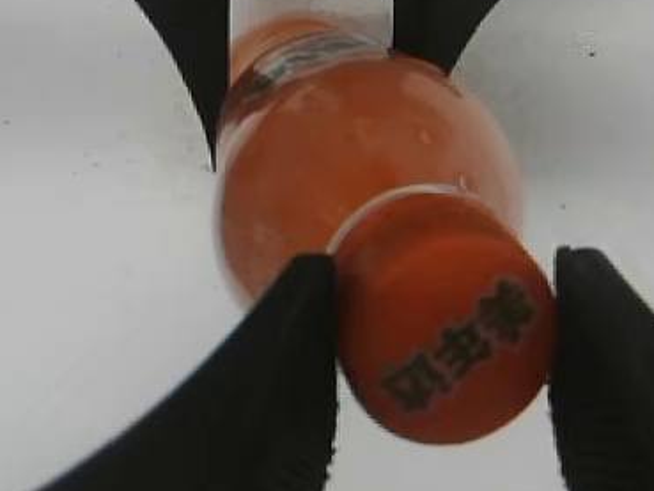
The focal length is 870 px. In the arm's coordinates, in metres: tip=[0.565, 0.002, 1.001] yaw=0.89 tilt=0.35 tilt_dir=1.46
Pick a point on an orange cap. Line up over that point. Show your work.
Orange cap: pixel (447, 337)
Going straight down, the gripper lands at: (447, 321)
Error right in the image: about -0.003 m
Error up in the image: about 0.002 m
Image right, in the arm's axes = (cos(yaw), sin(yaw)) = (cos(0.89), sin(0.89)) = (0.629, 0.777)
Image up, in the arm's axes = (-sin(yaw), cos(yaw)) = (-0.777, 0.629)
Move = error right * image right + error up * image up = -0.003 * (0.629, 0.777) + 0.002 * (-0.777, 0.629) = (-0.003, -0.001) m
New position = tip + move = (0.565, 0.002) + (-0.003, -0.001) = (0.562, 0.001) m
Distance to move = sqrt((-0.003)^2 + (-0.001)^2) = 0.003 m
Lined up to begin with (within 0.02 m)? 0.003 < 0.02, so yes
